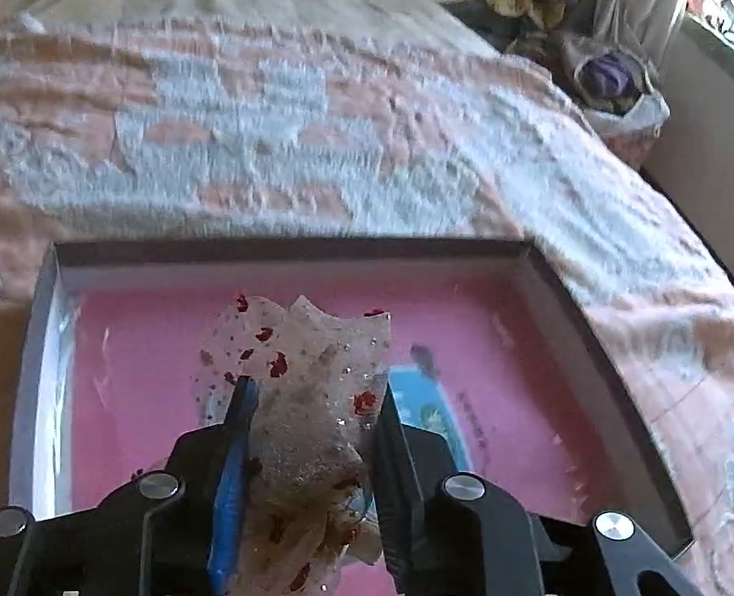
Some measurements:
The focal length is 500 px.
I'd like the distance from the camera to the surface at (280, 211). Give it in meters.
0.332 m

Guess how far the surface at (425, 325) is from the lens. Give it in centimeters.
29.8 cm

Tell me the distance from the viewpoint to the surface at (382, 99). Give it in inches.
19.6 in

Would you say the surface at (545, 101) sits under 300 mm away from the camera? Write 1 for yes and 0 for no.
0

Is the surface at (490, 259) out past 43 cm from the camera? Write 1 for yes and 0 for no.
0

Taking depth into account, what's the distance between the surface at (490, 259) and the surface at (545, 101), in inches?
17.0 in

